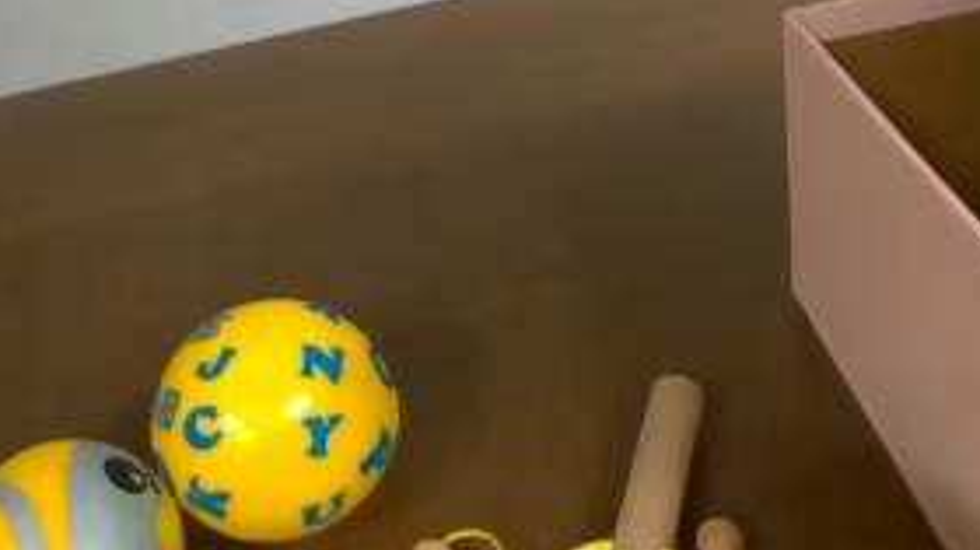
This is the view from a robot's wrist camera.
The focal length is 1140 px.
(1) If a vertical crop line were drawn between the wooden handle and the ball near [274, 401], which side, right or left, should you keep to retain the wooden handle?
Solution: Right.
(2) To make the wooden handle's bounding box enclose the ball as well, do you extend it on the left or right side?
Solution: Left.
